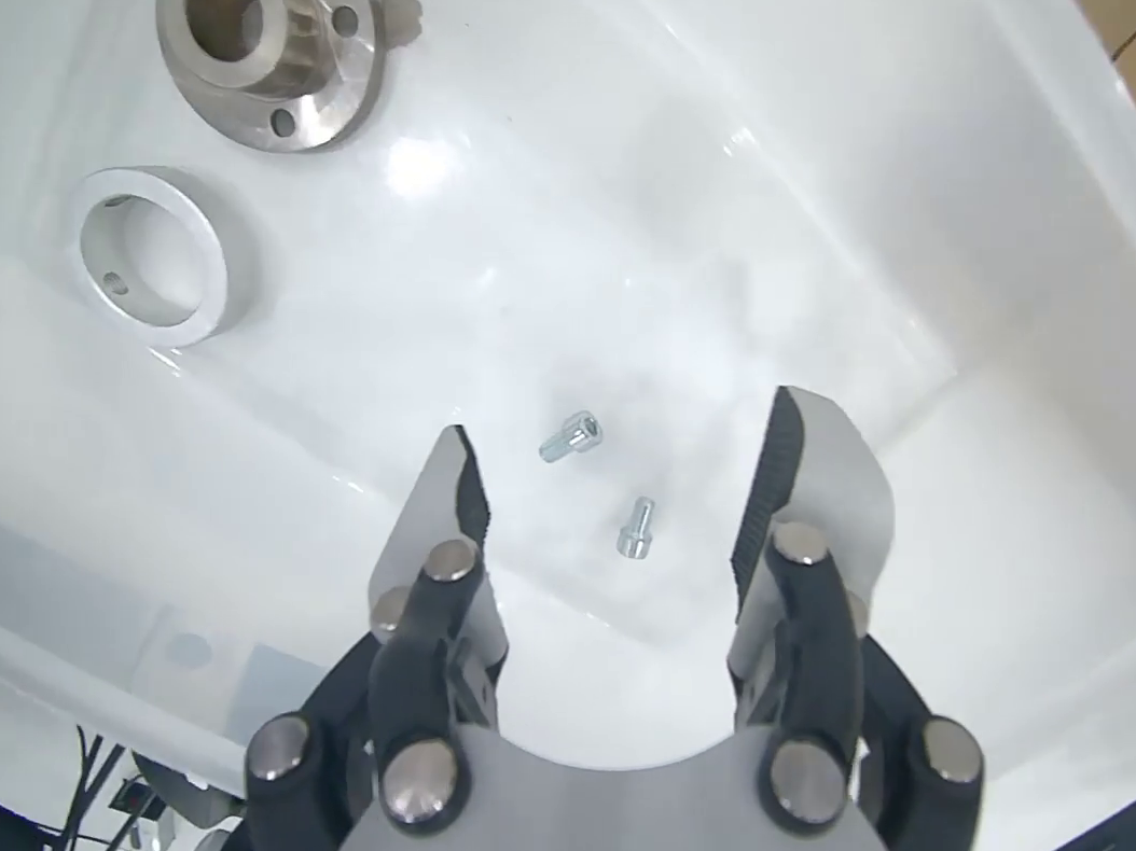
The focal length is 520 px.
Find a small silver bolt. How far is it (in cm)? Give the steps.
Pixel: (580, 432)
Edge pixels: (540, 453), (598, 423)
Span in pixels = sqrt((598 - 540)^2 + (453 - 423)^2) = 65 px
Actual span ≈ 2.4 cm
Distance = focal length * actual span / span in pixels = 520 * 2.4 / 65 = 19.2 cm
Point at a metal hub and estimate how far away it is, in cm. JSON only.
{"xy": [263, 5], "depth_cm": 11.3}
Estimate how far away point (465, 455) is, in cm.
11.0
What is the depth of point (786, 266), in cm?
16.7
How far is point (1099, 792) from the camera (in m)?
0.323
